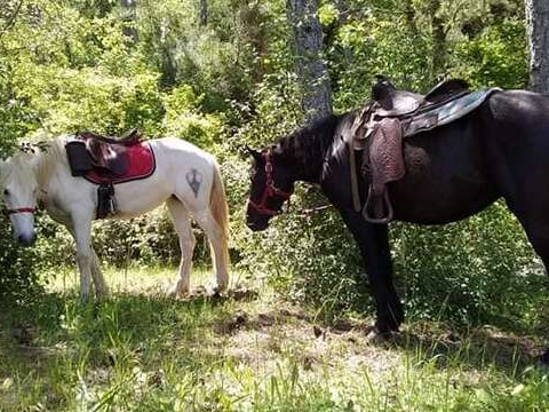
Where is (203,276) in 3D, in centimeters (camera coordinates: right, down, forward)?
(-94, 93, 867)

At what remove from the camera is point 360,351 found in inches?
182

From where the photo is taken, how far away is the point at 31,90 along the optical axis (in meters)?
12.7

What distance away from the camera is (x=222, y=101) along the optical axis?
19.2 metres

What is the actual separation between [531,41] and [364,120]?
2687 mm

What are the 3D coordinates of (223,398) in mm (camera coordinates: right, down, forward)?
(-246, 931, 3182)

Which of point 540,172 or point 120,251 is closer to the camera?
point 540,172

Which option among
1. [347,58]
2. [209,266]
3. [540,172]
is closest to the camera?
[540,172]

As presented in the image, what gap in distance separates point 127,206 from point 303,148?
6.80ft

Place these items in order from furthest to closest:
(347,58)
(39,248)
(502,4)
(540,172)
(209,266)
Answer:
(502,4), (209,266), (347,58), (39,248), (540,172)

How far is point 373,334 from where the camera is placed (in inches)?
193

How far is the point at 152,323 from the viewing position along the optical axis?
5077 millimetres

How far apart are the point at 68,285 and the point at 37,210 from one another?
1655 millimetres

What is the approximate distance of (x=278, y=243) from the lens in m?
6.44

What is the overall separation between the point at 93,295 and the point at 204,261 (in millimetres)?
4450

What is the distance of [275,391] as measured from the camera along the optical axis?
3362 millimetres

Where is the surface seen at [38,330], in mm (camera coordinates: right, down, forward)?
(-1752, 921, 4835)

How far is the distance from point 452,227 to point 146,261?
565 cm

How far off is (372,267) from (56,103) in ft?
35.5

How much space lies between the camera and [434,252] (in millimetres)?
5799

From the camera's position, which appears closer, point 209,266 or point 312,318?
point 312,318

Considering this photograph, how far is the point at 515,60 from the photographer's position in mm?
16148

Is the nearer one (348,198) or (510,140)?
(510,140)
